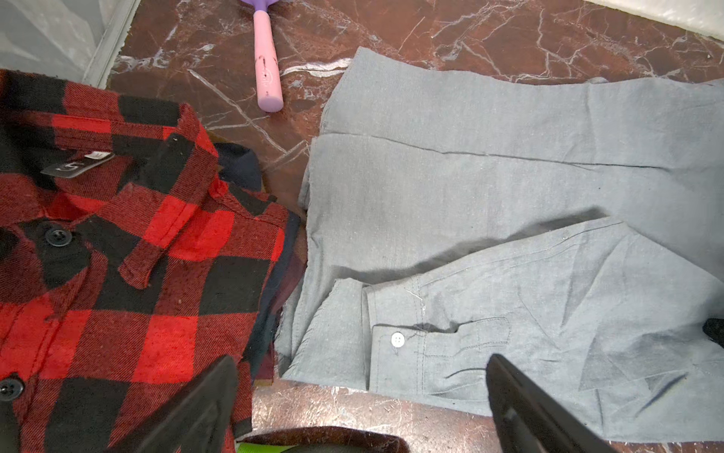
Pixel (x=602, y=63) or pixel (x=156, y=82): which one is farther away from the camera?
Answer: pixel (x=602, y=63)
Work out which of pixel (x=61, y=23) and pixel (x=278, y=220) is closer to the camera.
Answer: pixel (x=278, y=220)
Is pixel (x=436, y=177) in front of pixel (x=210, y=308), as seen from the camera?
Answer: Nope
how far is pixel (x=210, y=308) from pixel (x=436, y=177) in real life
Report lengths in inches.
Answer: 9.4
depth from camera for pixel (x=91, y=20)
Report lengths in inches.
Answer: 12.5
